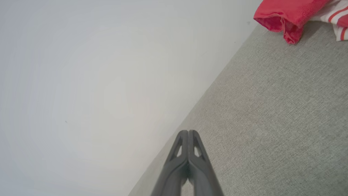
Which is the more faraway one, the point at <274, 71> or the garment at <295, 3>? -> The point at <274, 71>.
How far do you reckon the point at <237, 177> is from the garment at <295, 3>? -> 20.9 centimeters.
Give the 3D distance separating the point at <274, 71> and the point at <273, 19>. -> 7.9 centimeters.
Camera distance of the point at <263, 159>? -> 17.0 centimeters.
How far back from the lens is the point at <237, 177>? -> 19.0 centimeters.
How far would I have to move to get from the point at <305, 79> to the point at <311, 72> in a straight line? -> 0.8 centimeters.
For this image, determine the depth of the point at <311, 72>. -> 16.5 centimeters.
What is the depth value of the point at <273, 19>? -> 23.3 centimeters.
